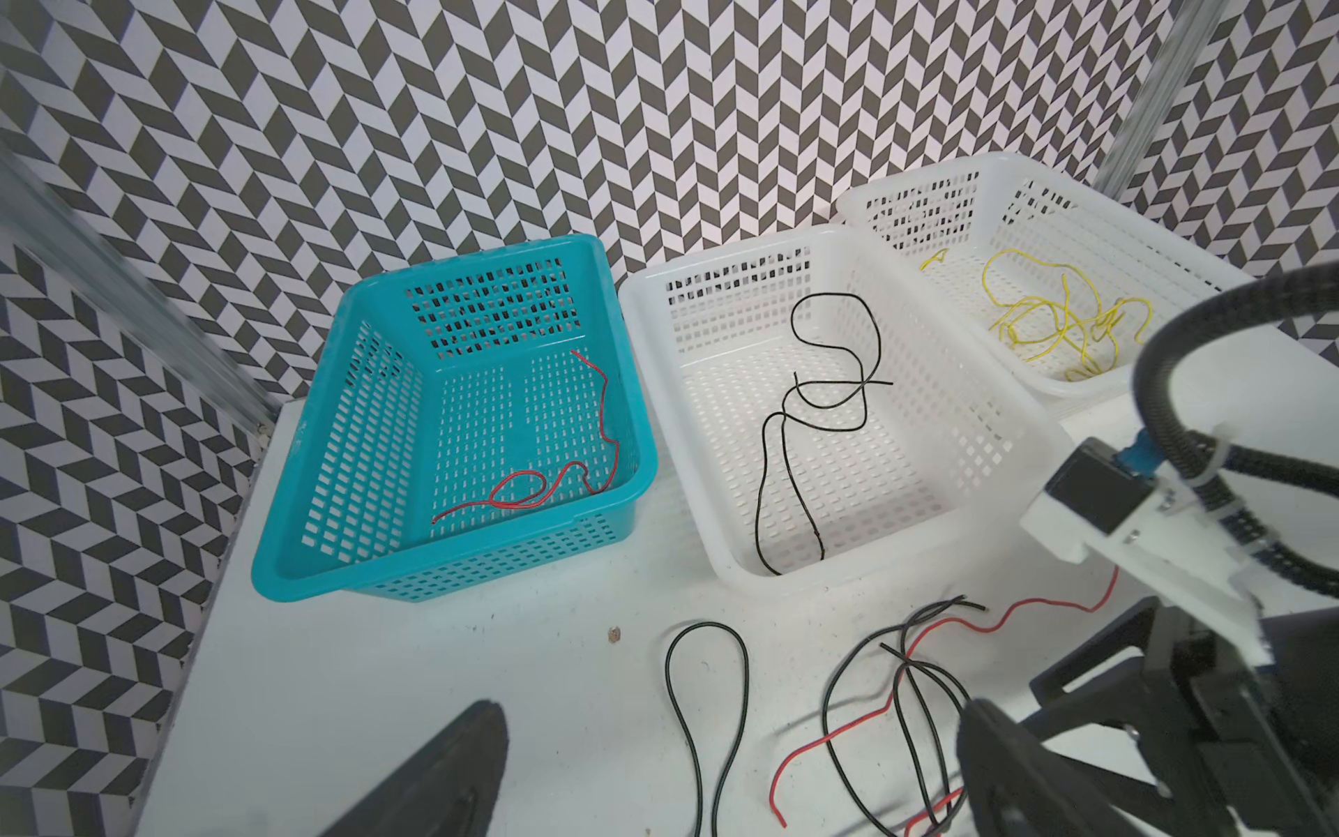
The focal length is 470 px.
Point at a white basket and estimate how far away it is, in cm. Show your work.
Location: (959, 446)
Edges: (671, 457), (978, 344)
Apparent size = √((978 − 671)² + (457 − 344)²) = 327 px
Physical size ≈ 26.3 cm
Distance = focal length × physical size ÷ apparent size = 470 × 26.3 ÷ 327 = 37.8 cm
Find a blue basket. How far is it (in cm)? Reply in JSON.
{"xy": [453, 396], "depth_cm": 54.4}
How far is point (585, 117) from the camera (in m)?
0.483
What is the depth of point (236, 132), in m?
0.415
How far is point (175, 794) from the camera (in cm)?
32.7
